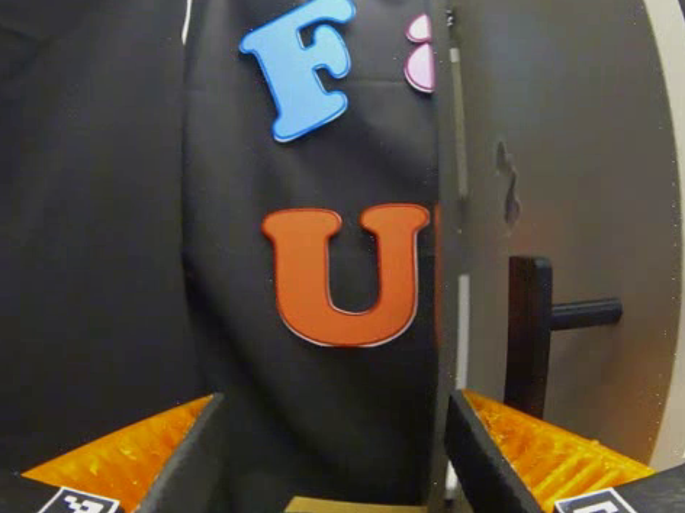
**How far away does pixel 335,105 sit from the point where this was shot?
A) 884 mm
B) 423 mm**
A

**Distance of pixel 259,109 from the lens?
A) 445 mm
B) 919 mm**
B

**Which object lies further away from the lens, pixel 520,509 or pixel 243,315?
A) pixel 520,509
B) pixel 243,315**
B

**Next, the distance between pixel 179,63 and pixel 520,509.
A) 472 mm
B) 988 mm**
B

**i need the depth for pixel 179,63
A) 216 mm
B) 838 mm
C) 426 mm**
B

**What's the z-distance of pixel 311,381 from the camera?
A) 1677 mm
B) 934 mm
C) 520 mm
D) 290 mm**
B

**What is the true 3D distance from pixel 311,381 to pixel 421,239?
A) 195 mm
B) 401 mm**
B

